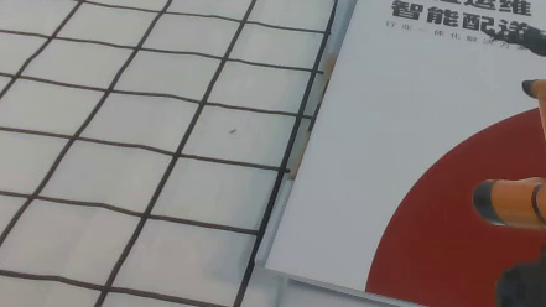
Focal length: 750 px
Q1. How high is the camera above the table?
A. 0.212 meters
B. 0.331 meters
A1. A. 0.212 meters

